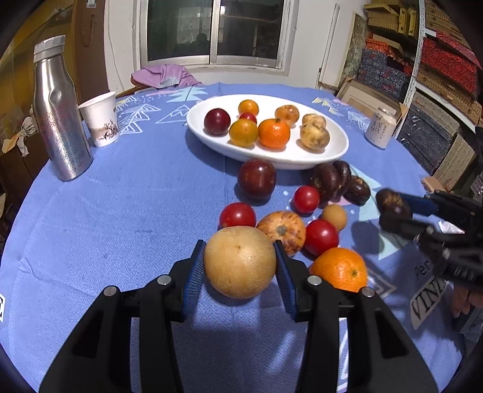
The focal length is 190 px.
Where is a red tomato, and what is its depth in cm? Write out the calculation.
Location: (238, 213)
Edge pixels: (220, 215), (255, 214)
Apparent size = sqrt((255 - 220)^2 + (215 - 214)^2) = 35 px
Real size ≈ 2.8 cm
Depth = focal length * real size / apparent size = 190 * 2.8 / 35 = 15.2 cm
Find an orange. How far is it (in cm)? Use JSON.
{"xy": [343, 267], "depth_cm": 10.4}
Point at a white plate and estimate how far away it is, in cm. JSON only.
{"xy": [339, 141], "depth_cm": 25.1}
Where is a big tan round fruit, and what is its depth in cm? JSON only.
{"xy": [240, 259], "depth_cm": 9.4}
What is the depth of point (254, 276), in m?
0.093
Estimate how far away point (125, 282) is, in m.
0.117
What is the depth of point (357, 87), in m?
1.067
